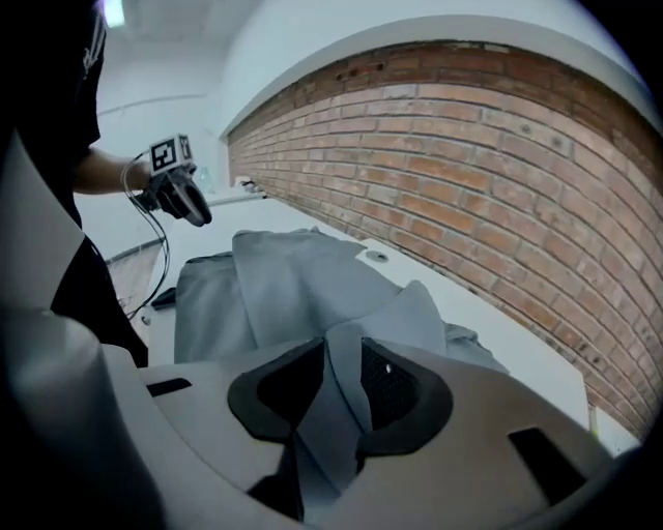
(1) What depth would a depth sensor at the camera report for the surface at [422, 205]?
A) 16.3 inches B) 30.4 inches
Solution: A
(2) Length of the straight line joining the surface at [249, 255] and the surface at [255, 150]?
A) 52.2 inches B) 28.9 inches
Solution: A
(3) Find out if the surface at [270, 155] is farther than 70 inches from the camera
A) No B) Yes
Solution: A
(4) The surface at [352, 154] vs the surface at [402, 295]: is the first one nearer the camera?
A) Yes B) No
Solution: B
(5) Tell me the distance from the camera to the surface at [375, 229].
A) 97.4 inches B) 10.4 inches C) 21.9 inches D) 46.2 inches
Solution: C
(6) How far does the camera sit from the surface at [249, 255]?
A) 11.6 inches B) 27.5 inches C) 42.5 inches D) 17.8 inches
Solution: A
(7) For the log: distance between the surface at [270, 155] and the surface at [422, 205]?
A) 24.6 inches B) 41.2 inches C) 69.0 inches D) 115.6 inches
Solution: B
